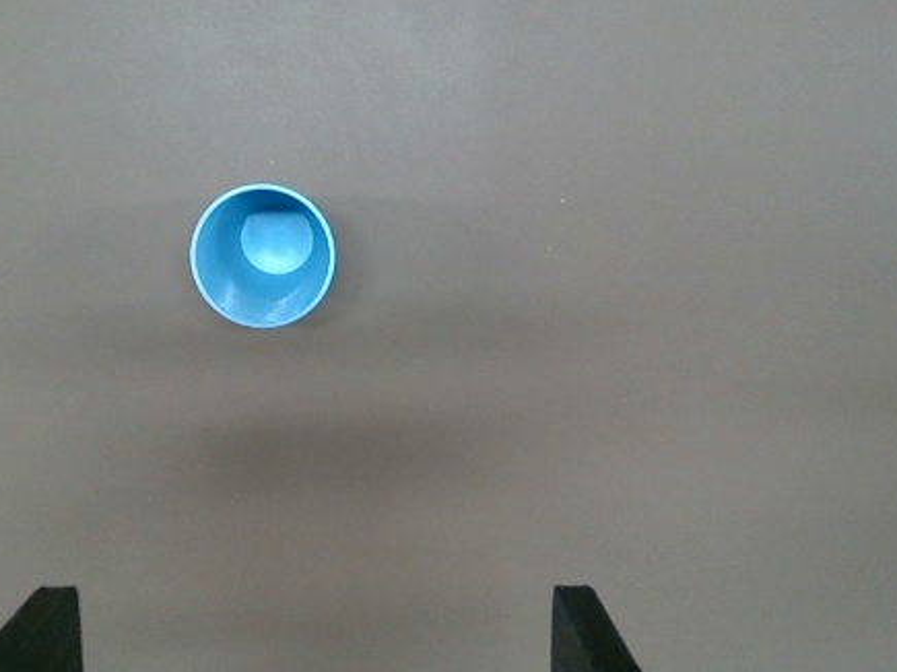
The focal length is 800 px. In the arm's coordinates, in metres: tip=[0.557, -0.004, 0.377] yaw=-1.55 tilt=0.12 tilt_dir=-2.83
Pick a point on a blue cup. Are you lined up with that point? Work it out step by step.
Blue cup: at (264, 246)
Where the gripper would land: (333, 277)
Error right in the image ~ -0.046 m
Error up in the image ~ 0.023 m
Image right, in the arm's axes = (cos(yaw), sin(yaw)) = (cos(-1.55), sin(-1.55)) = (0.021, -1.000)
Image up, in the arm's axes = (-sin(yaw), cos(yaw)) = (1.000, 0.021)
Move = error right * image right + error up * image up = -0.046 * (0.021, -1.000) + 0.023 * (1.000, 0.021) = (0.022, 0.046) m
Target = tip + move = (0.557, -0.004) + (0.022, 0.046) = (0.579, 0.042) m
Distance to move = sqrt(0.022**2 + 0.046**2) = 0.051 m
Lined up (within 0.02 m)? 0.051 >= 0.02, so no
